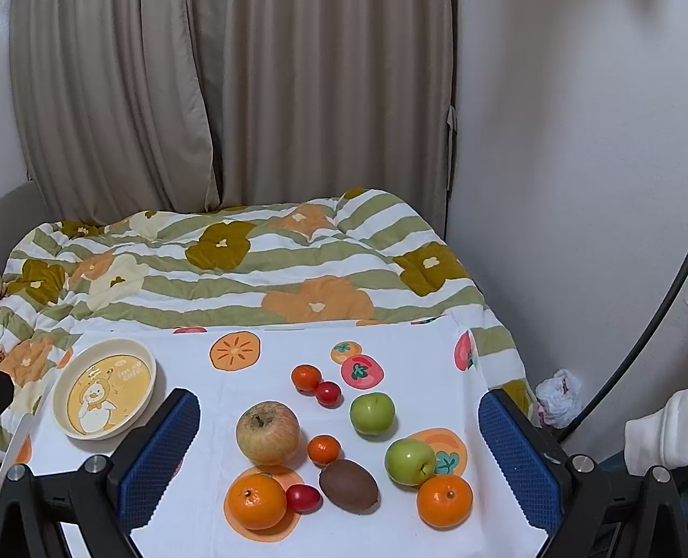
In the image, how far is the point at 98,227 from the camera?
134.2cm

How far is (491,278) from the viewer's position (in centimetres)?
116.6

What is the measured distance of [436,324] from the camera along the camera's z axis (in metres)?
0.525

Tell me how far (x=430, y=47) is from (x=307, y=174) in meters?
0.809

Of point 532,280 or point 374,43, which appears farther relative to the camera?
point 374,43

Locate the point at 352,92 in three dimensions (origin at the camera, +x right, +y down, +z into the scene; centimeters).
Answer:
(3.7, -79.0, 123.6)

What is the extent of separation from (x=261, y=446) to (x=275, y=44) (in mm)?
1363

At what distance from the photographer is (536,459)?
7.1 centimetres

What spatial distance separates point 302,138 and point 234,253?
0.629 m

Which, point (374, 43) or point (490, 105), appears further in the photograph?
point (374, 43)

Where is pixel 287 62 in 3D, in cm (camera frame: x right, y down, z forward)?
(-22.4, -90.1, 114.3)

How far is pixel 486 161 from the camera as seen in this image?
1.106 metres

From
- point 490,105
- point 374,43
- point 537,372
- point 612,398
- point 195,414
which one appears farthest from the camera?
point 374,43

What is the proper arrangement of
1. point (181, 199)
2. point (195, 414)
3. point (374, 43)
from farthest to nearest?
1. point (181, 199)
2. point (374, 43)
3. point (195, 414)

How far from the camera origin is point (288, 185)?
145.4cm

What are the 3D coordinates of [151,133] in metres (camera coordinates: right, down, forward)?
(-0.821, -0.643, 1.148)

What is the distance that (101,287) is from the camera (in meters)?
0.920

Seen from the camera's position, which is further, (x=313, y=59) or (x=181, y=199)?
(x=181, y=199)

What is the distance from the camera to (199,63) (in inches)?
41.68

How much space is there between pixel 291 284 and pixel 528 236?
73.8 centimetres

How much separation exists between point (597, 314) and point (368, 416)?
2.130ft

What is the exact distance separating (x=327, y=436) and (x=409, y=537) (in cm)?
14.8

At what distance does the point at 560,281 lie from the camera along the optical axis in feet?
2.512
